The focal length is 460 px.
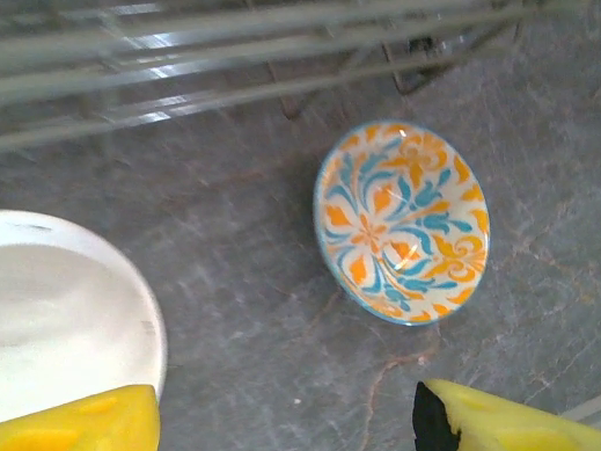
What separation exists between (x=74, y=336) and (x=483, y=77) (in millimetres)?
367

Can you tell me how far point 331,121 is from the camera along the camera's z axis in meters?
0.326

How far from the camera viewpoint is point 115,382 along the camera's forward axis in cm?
20.2

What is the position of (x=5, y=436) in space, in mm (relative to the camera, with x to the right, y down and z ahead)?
(-46, 33, 68)

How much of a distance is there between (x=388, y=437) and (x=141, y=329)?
0.187 metres

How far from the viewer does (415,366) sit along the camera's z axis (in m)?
0.315

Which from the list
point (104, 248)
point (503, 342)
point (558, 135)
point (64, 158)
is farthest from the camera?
point (558, 135)

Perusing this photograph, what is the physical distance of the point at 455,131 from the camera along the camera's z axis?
1.216ft

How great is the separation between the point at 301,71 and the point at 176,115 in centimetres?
9.7

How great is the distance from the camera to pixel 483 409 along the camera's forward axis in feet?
0.251

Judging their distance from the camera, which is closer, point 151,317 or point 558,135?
point 151,317

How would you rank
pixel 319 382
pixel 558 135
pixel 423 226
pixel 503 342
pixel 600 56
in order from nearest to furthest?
pixel 319 382 < pixel 423 226 < pixel 503 342 < pixel 558 135 < pixel 600 56

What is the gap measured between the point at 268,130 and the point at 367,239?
0.323ft

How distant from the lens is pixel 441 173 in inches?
11.84

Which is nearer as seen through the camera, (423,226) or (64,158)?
(64,158)

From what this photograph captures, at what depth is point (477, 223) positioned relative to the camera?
294 mm

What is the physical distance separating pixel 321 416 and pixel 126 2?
286mm

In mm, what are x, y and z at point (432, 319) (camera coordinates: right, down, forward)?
(75, 54, 262)

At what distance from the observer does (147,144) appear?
0.271m

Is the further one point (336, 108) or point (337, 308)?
point (336, 108)

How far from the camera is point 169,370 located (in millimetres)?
251

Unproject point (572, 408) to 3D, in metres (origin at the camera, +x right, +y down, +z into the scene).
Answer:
(0.217, 0.146, 0.366)

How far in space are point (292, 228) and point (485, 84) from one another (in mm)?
224
